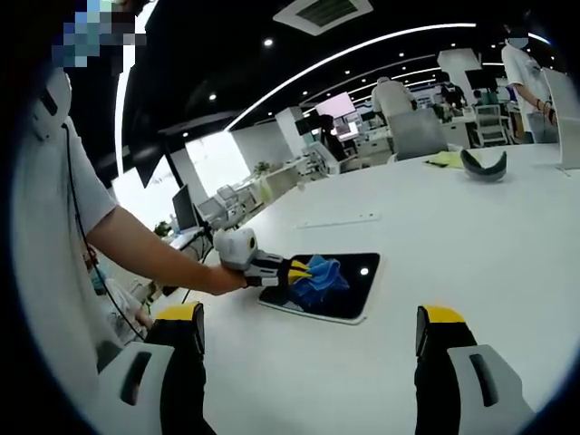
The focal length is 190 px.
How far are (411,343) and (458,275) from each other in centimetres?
13.0

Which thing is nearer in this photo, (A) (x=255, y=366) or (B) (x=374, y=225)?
(A) (x=255, y=366)

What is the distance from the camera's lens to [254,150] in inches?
209.72

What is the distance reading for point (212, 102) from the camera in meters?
3.16

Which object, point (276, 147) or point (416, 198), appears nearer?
point (416, 198)

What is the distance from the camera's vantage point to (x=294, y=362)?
213 mm

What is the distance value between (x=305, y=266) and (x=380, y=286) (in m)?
0.15

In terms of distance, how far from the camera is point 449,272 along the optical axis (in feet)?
0.75

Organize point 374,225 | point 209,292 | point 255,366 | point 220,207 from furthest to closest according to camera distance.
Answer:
1. point 220,207
2. point 374,225
3. point 209,292
4. point 255,366

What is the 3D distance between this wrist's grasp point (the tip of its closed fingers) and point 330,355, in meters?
0.15

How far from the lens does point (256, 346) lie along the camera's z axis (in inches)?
10.22

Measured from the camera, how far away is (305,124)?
3673mm

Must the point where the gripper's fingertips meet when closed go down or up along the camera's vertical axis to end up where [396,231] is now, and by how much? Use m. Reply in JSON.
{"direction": "up", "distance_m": 0.032}

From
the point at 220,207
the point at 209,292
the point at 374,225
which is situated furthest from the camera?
the point at 220,207

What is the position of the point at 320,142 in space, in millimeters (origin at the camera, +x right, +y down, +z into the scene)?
(190, -924, 2111)

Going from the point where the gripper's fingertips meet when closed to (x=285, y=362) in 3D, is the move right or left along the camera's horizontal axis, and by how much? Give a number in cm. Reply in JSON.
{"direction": "left", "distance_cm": 3.9}

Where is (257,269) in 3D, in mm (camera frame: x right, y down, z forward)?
(-91, 95, 360)

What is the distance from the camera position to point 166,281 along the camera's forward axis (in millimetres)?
273

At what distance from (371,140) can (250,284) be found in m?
2.63

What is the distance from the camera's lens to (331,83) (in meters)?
4.60

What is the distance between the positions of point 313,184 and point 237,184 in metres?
4.21

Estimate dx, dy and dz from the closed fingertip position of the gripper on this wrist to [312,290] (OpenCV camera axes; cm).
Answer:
(0.3, 6.7, 19.3)

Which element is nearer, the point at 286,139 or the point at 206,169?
the point at 206,169

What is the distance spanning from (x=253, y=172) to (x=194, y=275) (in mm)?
5182

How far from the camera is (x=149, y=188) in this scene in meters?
3.12

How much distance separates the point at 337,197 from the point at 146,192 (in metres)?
4.29

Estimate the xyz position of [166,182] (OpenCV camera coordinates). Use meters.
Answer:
(-3.134, -0.877, 3.444)
